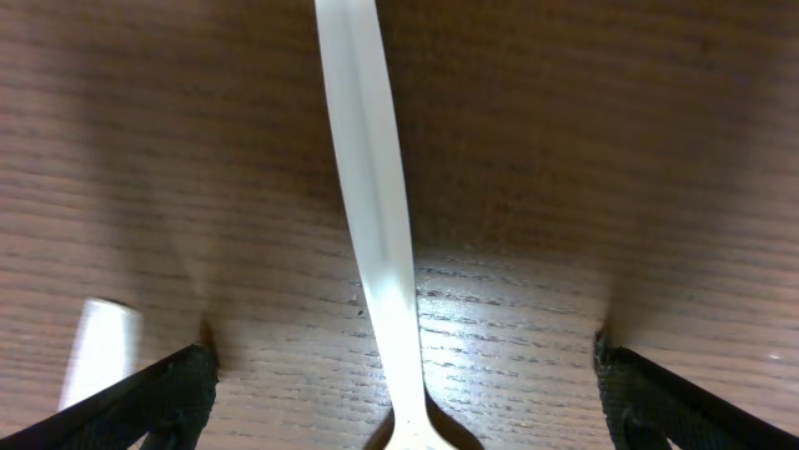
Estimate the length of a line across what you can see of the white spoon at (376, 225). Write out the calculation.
Real size ≈ 1.2 cm
Opposite edges: (349, 230), (407, 220)
Size in the image = √((407 − 349)² + (230 − 220)²) = 59 px
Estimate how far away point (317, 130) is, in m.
0.075
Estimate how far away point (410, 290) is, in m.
0.086
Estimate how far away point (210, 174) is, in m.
0.079
